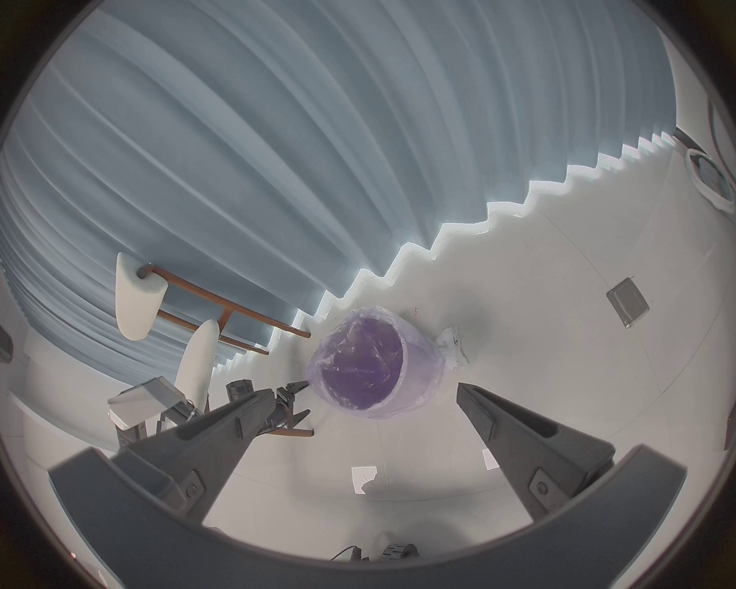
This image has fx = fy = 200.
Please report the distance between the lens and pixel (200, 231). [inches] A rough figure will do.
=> Approx. 20 inches
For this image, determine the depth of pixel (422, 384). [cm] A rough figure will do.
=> Approx. 40 centimeters
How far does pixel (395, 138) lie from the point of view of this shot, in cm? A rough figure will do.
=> Approx. 43 centimeters
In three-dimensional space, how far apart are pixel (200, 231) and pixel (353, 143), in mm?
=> Approx. 538 millimeters
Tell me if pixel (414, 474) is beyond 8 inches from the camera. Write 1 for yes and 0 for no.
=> 1
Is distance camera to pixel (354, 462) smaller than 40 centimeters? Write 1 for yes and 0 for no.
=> 0
